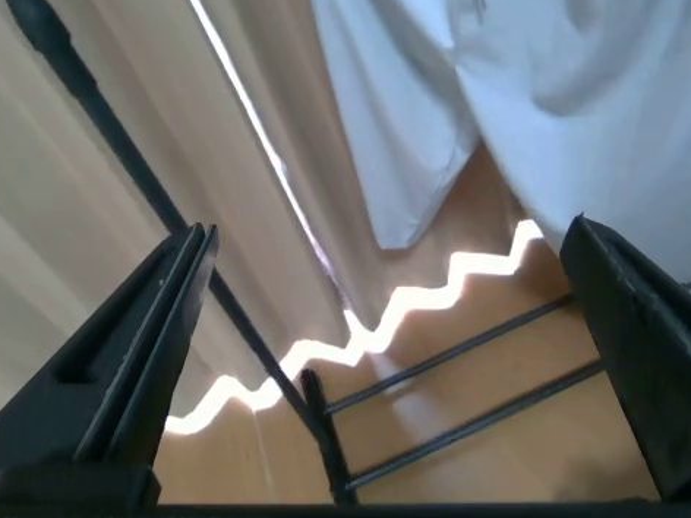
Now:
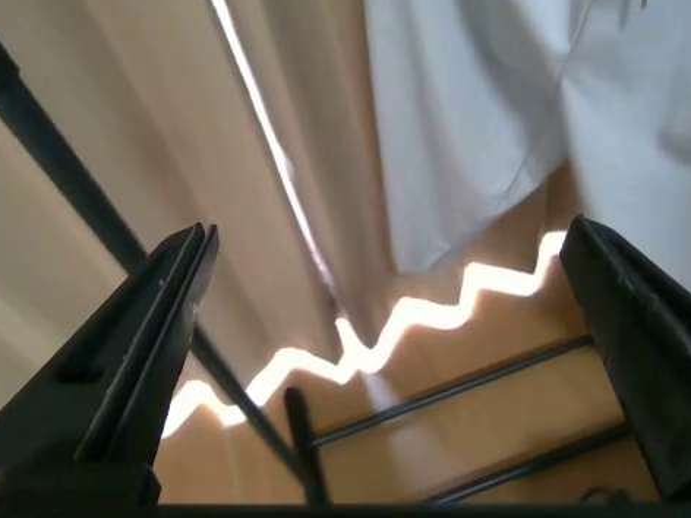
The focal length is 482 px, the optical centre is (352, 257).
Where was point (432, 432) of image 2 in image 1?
[432, 395]
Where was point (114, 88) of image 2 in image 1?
[154, 116]
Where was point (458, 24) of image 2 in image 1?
[379, 40]
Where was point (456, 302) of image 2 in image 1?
[444, 283]
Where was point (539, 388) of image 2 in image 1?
[522, 349]
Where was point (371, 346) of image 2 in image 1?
[373, 329]
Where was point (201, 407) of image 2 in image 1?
[231, 398]
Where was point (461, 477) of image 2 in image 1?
[459, 428]
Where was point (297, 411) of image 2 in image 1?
[313, 390]
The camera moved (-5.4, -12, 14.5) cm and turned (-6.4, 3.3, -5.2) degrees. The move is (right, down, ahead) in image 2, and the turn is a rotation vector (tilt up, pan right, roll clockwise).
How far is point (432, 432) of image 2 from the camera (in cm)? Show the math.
In image 1: (432, 395)
Lens distortion: small
Corrected for the turn = (432, 395) rotated by (6.4, -3.3, 5.2) degrees = (392, 343)
Disparity in y = 343 − 432 = -89 px
Pixels from centre = 343 − 257 = 86 px
Depth = (focal length × move down − pixels from centre × move ahead) ÷ disparity = (482 × (-12) − 86 × 14.5) ÷ (-89) = (-5784 − 1247) ÷ (-89) = -7031 ÷ (-89) = 79.0 cm
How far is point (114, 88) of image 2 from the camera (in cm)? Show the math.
In image 1: (154, 116)
Lens distortion: small
Corrected for the turn = (154, 116) rotated by (6.4, -3.3, 5.2) degrees = (129, 31)
Disparity in y = 31 − 88 = -57 px
Pixels from centre = 31 − 257 = -226 px
Depth = (focal length × move down − pixels from centre × move ahead) ÷ disparity = (482 × (-12) − (-226) × 14.5) ÷ (-57) = (-5784 − (-3277)) ÷ (-57) = -2507 ÷ (-57) = 44.0 cm
